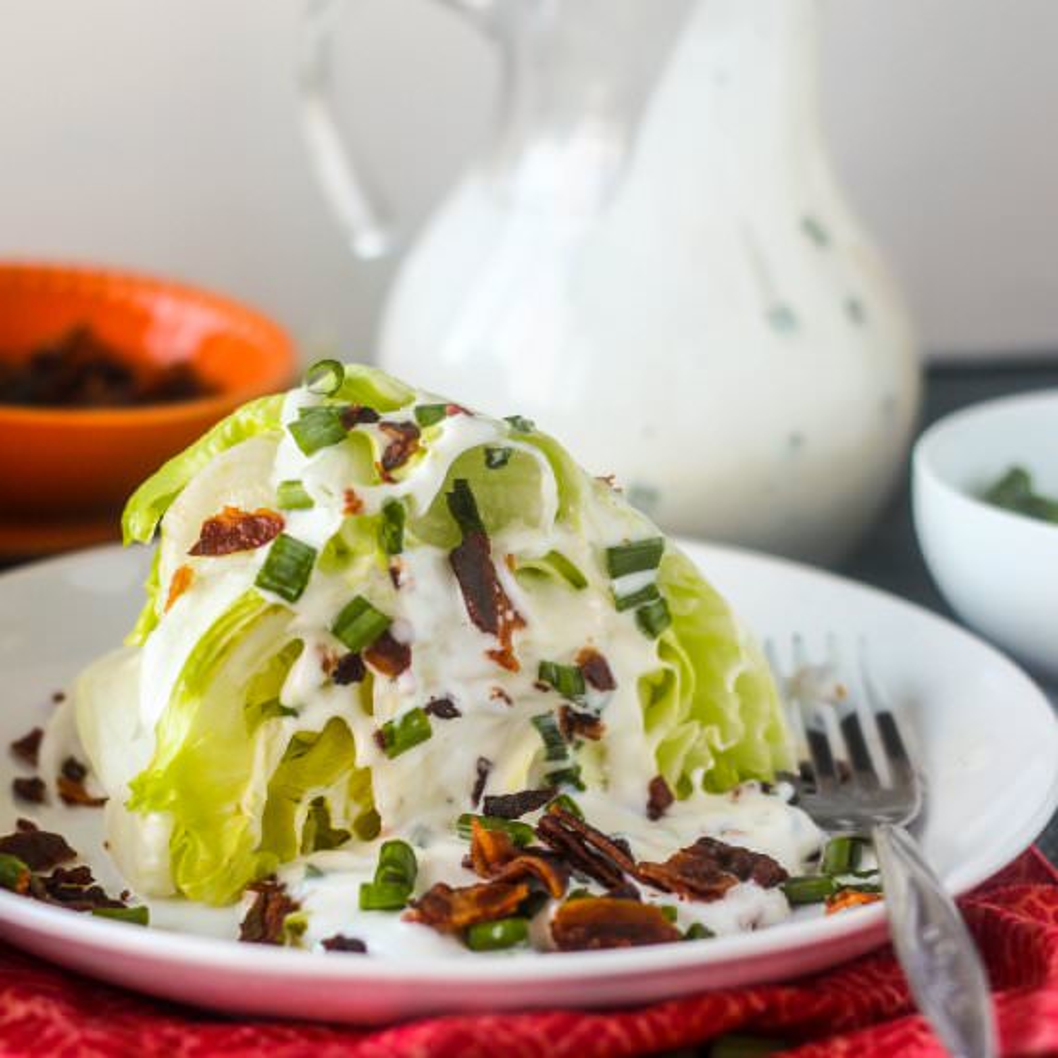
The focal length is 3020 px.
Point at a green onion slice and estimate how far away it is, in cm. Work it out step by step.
Location: (495, 826)
Edge pixels: (456, 822), (533, 833)
Apparent span = sqrt((533 - 456)^2 + (833 - 822)^2) = 78 px
Actual span ≈ 1.5 cm
Distance = focal length * actual span / apparent span = 3020 * 1.5 / 78 = 58.1 cm
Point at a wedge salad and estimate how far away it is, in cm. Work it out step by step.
Location: (429, 691)
Edge pixels: (147, 593), (816, 830)
Apparent span = sqrt((816 - 147)^2 + (830 - 593)^2) = 710 px
Actual span ≈ 14.1 cm
Distance = focal length * actual span / apparent span = 3020 * 14.1 / 710 = 60.0 cm
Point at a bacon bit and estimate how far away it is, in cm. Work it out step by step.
Location: (710, 870)
Edge pixels: (637, 874), (780, 866)
Apparent span = sqrt((780 - 637)^2 + (874 - 866)^2) = 143 px
Actual span ≈ 2.7 cm
Distance = focal length * actual span / apparent span = 3020 * 2.7 / 143 = 57.0 cm
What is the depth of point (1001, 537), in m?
0.72
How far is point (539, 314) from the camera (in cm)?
77.6
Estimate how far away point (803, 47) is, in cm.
77.2
